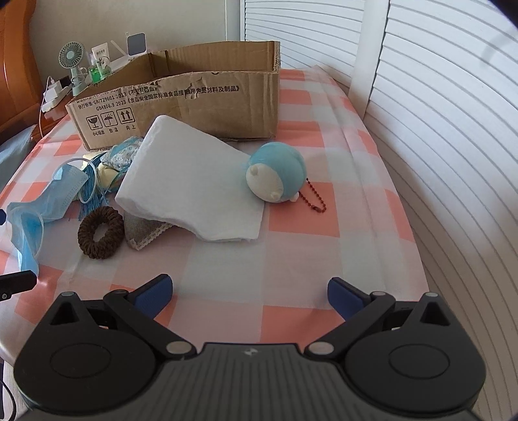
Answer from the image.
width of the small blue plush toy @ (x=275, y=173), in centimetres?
Around 4.4 centimetres.
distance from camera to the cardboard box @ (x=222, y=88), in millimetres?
Around 198 millimetres.
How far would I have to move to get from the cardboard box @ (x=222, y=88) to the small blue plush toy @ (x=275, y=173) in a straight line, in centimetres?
Around 10.5 centimetres.
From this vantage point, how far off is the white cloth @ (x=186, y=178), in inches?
Around 6.8 inches.
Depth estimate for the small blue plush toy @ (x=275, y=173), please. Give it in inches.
Around 6.5 inches.
